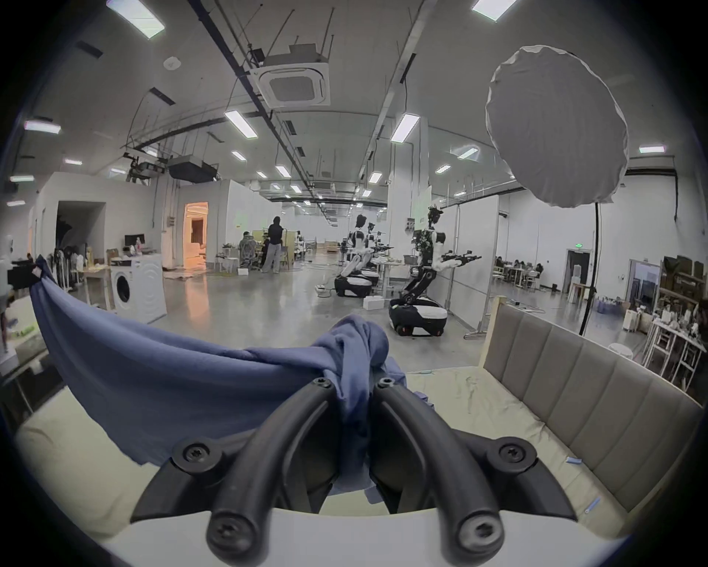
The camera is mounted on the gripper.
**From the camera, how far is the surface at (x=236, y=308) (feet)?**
approximately 9.8 feet

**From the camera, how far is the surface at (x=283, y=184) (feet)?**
approximately 23.9 feet

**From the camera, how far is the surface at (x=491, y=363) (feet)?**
approximately 2.8 feet

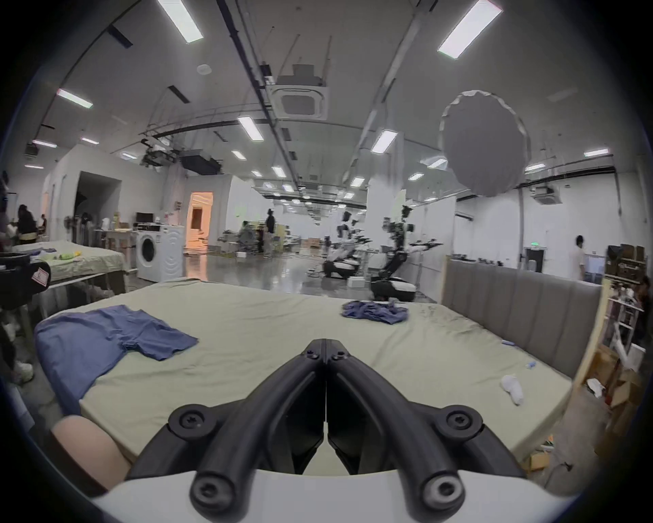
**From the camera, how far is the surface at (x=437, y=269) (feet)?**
approximately 9.7 feet

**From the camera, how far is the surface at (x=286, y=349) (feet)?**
approximately 1.9 feet

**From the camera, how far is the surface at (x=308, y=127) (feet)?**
approximately 20.7 feet

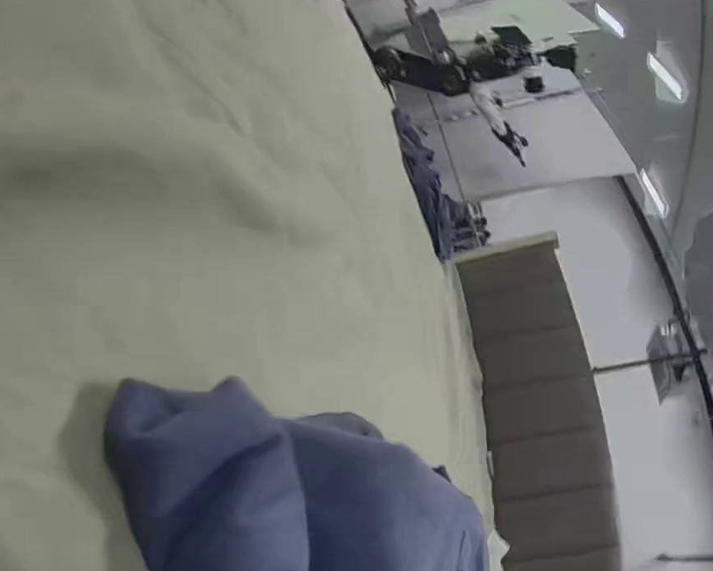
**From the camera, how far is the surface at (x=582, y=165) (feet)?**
approximately 9.8 feet

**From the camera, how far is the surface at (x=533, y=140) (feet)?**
approximately 10.7 feet

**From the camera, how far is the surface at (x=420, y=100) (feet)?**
approximately 13.1 feet

